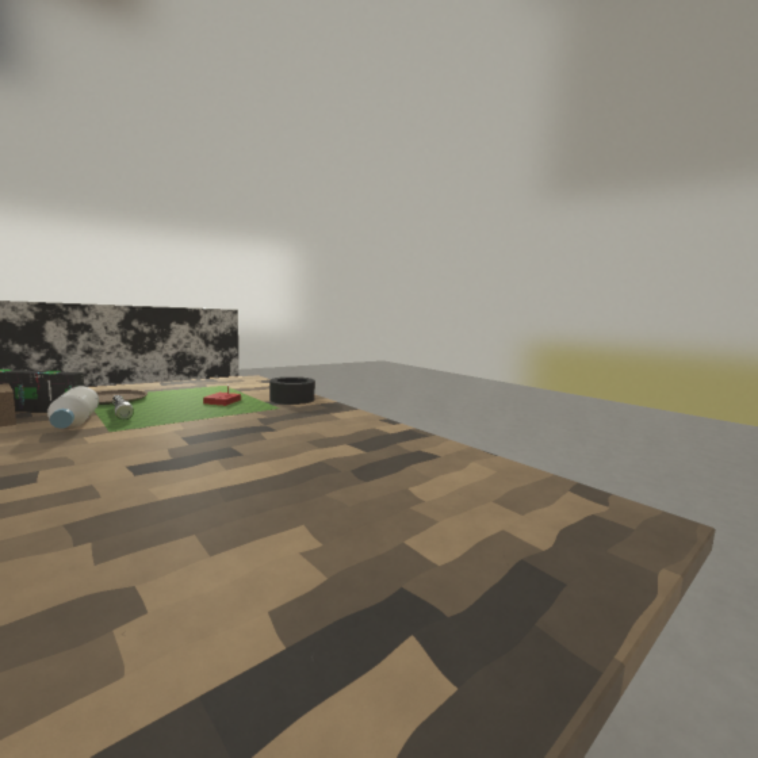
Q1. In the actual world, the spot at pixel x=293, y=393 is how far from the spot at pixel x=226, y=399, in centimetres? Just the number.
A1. 14.5

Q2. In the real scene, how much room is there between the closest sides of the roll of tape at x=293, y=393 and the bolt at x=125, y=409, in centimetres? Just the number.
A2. 28.2

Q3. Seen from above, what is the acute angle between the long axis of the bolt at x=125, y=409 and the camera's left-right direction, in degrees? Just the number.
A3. 52

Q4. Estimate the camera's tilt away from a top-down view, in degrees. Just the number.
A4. 81

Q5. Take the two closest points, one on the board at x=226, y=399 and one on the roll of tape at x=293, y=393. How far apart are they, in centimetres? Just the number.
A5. 6.5

